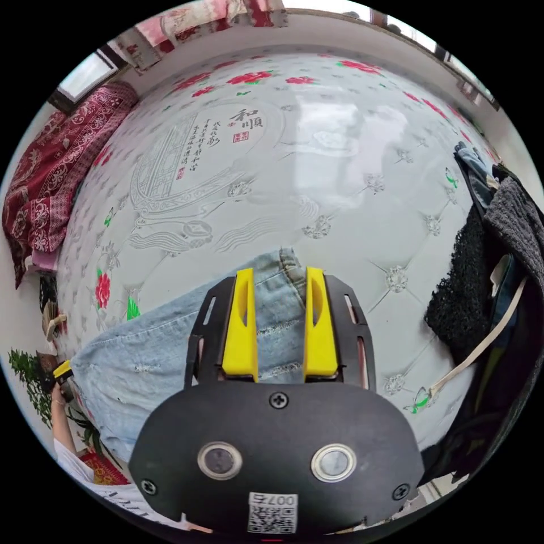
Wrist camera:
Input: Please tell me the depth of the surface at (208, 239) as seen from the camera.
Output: 18.4 cm
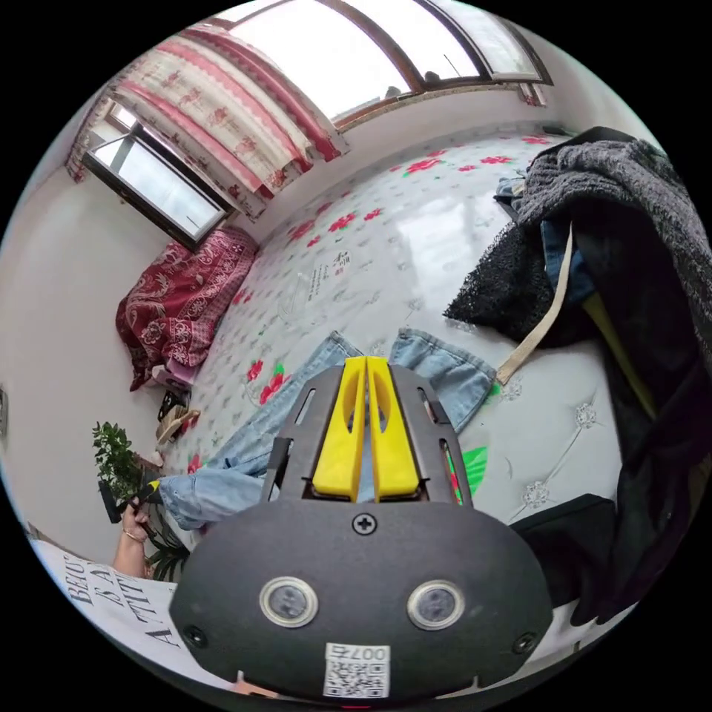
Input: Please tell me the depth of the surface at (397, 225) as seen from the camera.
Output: 52.9 cm
